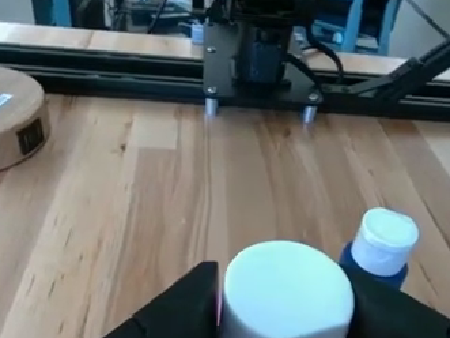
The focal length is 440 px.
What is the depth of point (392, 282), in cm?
21.1
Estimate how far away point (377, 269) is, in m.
0.208
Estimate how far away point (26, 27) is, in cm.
56.7
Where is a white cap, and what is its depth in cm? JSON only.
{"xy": [287, 288], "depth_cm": 9.1}
